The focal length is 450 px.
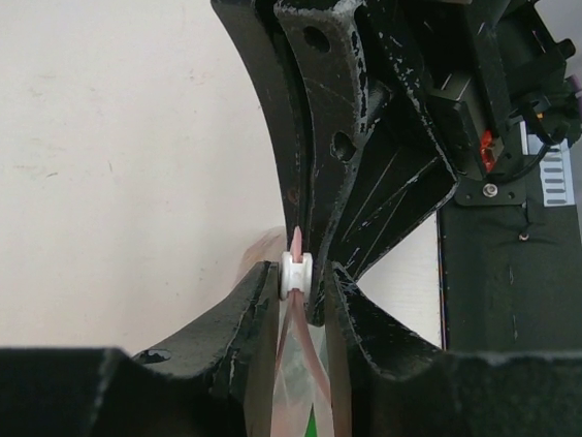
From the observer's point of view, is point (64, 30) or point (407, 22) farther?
point (64, 30)

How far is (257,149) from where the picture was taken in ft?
1.587

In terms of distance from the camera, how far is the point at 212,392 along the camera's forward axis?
0.143 feet

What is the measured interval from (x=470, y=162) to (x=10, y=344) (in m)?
0.508

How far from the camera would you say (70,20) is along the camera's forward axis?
21.43 inches

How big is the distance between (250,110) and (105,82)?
6.91 inches

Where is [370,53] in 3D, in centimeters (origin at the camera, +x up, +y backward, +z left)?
(4.4, -11.9, -2.1)

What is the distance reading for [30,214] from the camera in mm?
504

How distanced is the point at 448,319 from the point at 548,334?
0.312ft

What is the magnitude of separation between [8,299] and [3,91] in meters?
0.246

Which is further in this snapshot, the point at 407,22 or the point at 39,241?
the point at 39,241

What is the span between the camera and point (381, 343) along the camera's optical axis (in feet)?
0.262

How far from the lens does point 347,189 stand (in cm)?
14.6

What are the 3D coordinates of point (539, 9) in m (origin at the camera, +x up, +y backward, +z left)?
(0.160, -0.335, -0.190)

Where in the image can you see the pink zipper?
(309,340)

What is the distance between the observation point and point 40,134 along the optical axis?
0.520 meters

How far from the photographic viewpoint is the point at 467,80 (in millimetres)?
134

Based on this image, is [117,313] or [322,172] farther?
[117,313]
